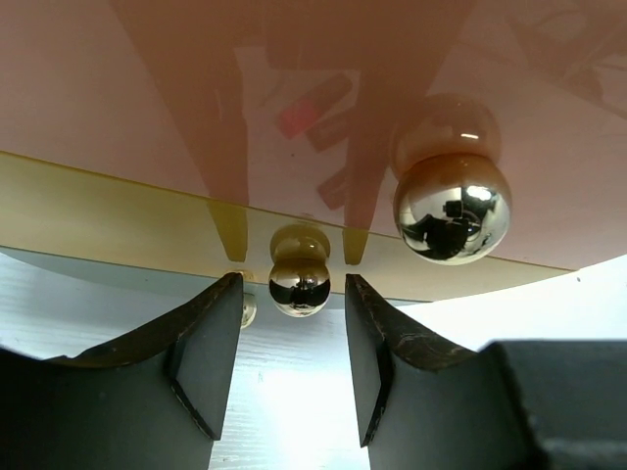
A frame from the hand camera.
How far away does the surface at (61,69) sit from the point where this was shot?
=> about 2.5 inches
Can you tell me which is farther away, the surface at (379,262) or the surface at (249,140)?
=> the surface at (379,262)
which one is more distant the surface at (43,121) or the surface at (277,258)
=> the surface at (277,258)
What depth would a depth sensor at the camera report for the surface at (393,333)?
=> about 3.4 inches
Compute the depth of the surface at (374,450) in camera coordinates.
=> about 3.6 inches
